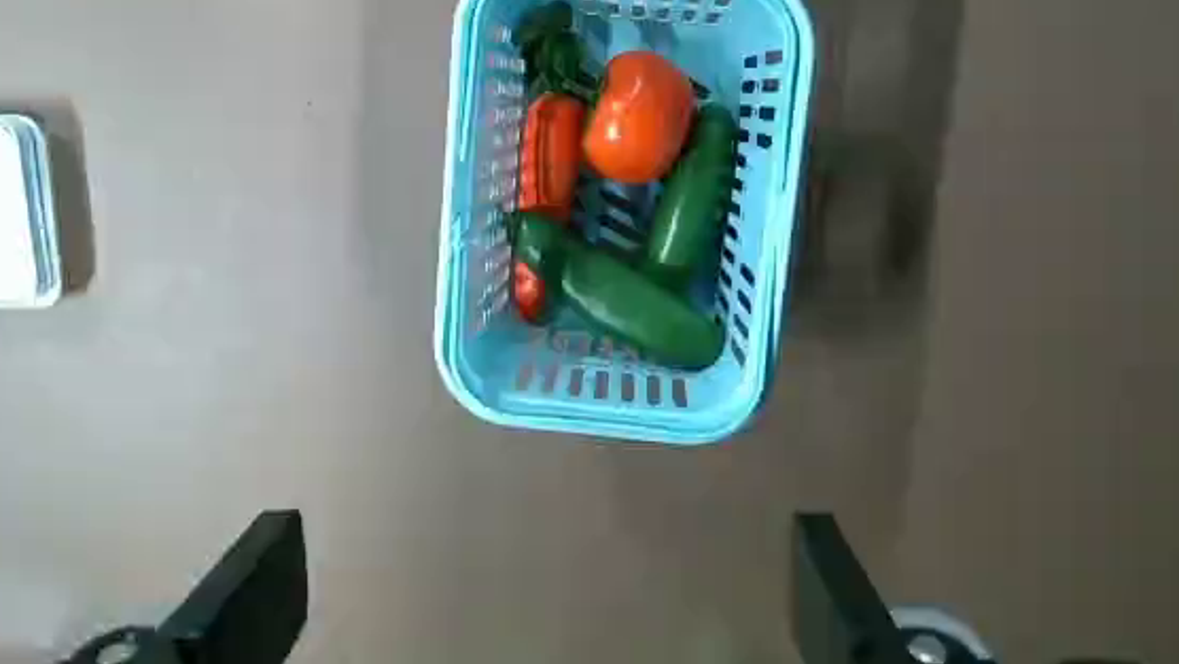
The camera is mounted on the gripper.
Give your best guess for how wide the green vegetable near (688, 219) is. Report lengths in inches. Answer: Best guess: 2 in.
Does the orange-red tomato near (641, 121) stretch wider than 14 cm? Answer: no
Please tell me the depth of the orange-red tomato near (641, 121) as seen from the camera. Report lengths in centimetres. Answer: I'd estimate 53 cm.
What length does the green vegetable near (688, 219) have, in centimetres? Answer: Best guess, 13 cm.
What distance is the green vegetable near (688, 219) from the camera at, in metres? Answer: The green vegetable near (688, 219) sits about 0.57 m away.
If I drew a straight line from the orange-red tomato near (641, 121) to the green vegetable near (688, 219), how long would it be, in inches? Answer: Best guess: 3 in.
